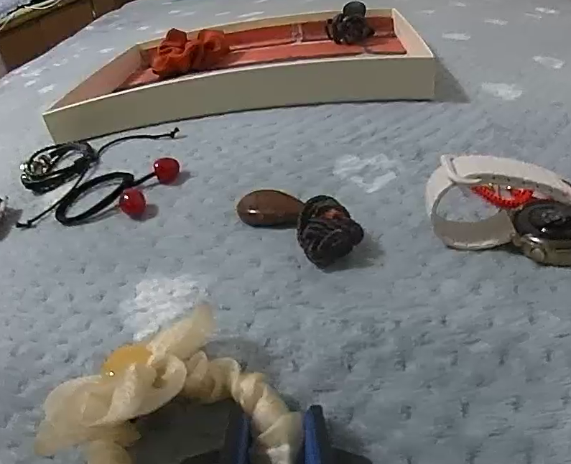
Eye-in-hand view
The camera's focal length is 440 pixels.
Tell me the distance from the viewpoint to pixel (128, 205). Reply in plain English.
About 23.4 centimeters.
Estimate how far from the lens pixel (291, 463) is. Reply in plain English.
Its depth is about 9.9 centimeters.
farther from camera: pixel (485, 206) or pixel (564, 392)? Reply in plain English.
Pixel (485, 206) is further away.
